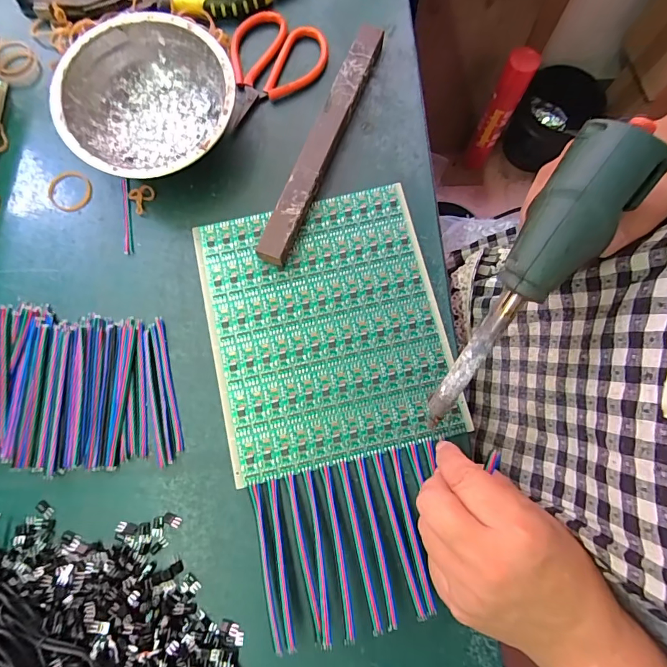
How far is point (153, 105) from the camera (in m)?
0.292
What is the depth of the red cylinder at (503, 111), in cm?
97.1
